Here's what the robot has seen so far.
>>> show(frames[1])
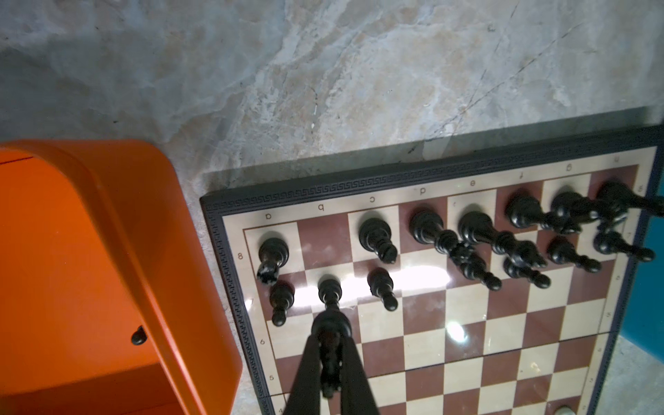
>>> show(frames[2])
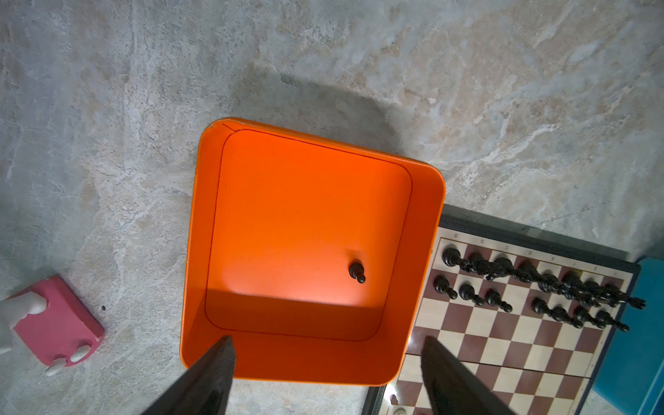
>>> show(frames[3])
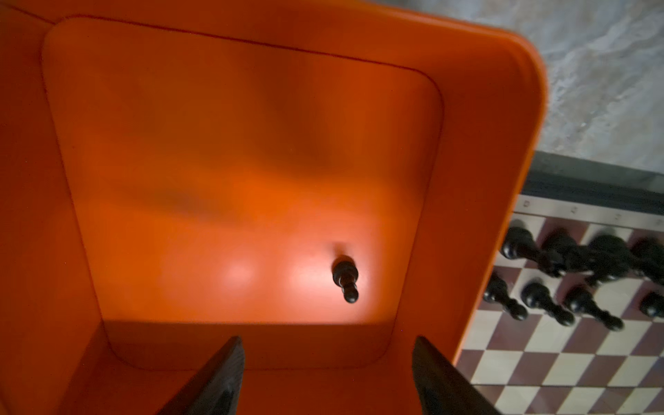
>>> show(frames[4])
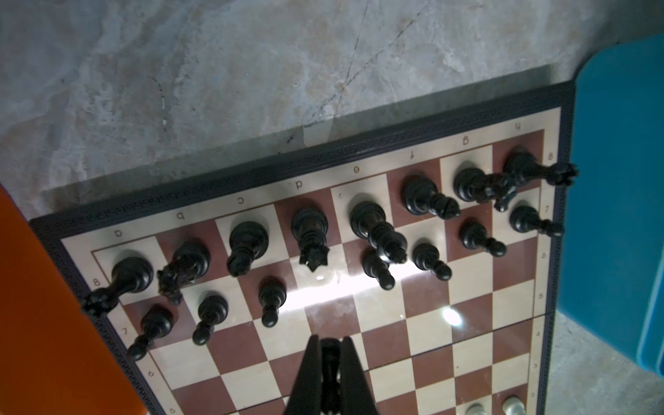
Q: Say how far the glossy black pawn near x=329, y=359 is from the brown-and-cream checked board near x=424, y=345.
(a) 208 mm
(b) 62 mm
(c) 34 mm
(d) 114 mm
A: d
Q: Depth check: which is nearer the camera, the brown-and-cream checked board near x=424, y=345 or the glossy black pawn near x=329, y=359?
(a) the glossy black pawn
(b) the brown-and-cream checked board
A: a
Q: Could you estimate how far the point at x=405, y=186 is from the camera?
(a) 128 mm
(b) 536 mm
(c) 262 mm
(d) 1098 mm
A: a
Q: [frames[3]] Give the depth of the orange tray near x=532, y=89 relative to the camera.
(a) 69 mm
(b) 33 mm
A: a
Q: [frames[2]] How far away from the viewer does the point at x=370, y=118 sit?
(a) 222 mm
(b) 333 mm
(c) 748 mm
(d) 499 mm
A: a
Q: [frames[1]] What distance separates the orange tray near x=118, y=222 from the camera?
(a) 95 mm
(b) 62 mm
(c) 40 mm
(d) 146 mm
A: a
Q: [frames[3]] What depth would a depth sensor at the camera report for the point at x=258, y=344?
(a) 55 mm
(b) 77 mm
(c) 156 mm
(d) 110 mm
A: c
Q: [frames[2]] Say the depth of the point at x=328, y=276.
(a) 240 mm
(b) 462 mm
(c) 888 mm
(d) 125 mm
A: a
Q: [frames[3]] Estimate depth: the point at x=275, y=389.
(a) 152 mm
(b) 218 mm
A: a
